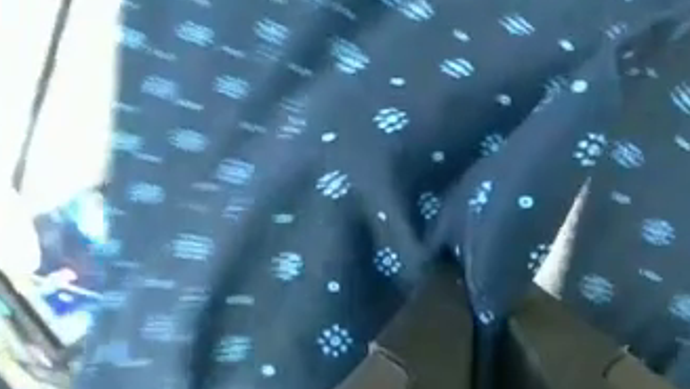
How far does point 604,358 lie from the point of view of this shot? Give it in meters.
0.069 m or so.
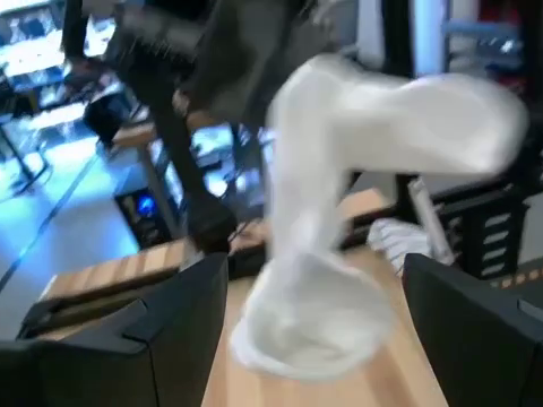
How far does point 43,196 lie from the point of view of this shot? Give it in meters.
3.682 m or so.
